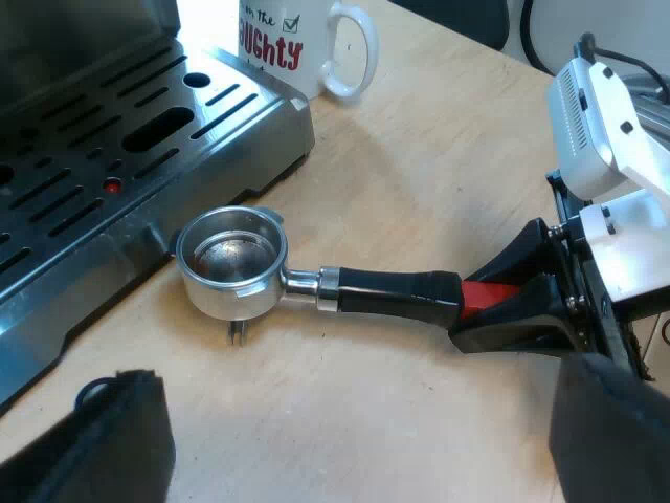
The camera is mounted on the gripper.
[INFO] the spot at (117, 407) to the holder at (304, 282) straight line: 10.3 in
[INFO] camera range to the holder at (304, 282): 14.2 in
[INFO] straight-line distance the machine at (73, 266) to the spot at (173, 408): 3.6 in
